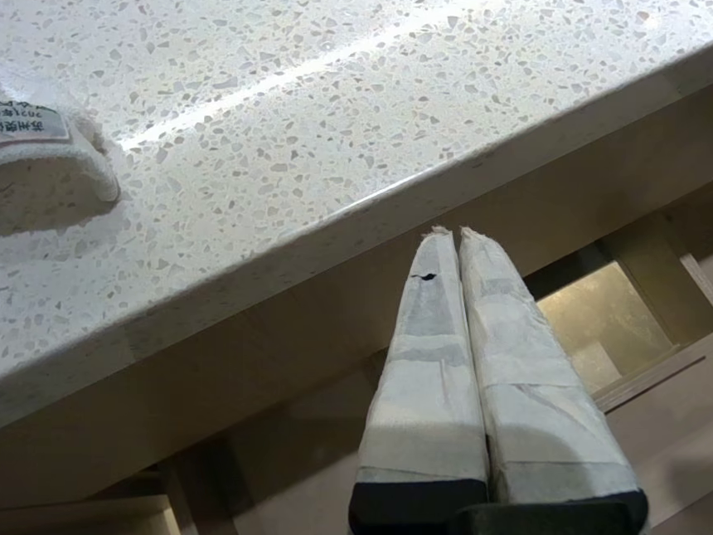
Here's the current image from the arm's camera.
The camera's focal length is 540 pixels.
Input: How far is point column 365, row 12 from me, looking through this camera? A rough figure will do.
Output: 22 centimeters
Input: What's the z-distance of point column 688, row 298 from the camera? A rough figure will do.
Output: 65 centimeters
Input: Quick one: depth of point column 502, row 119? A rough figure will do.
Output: 20 centimeters
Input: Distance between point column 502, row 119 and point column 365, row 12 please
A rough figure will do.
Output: 7 centimeters
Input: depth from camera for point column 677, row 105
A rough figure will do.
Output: 25 centimeters
